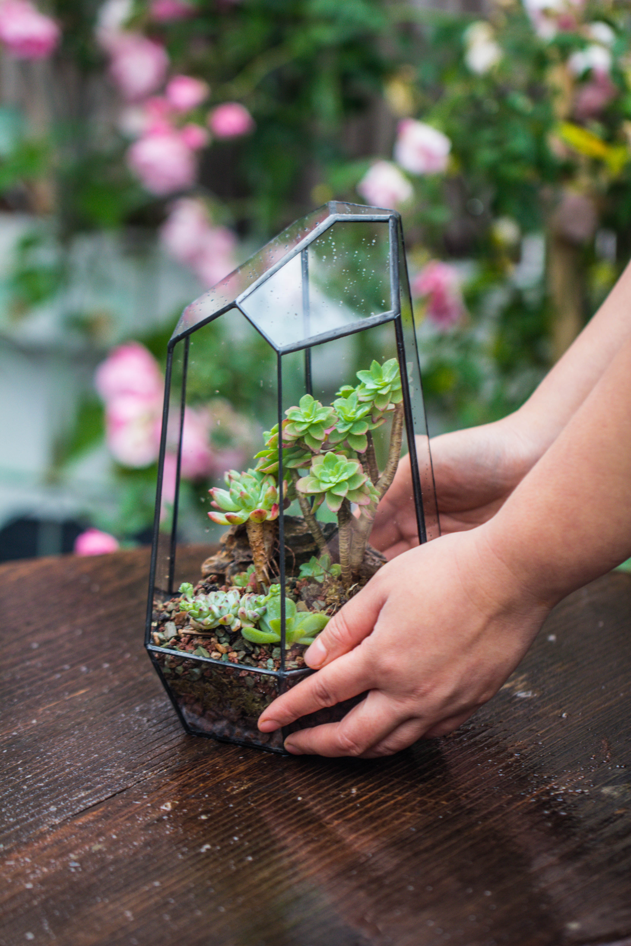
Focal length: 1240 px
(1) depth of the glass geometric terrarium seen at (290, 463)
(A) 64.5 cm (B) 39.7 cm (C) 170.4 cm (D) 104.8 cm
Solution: (A) 64.5 cm
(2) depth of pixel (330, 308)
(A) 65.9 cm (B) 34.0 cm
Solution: (A) 65.9 cm
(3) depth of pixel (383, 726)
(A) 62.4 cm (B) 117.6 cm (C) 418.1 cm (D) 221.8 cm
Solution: (A) 62.4 cm
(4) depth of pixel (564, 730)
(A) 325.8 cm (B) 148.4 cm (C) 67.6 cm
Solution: (C) 67.6 cm
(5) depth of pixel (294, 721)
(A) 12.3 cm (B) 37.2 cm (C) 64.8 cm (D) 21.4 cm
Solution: (C) 64.8 cm
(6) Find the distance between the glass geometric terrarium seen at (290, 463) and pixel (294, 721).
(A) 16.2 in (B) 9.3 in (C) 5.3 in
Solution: (C) 5.3 in
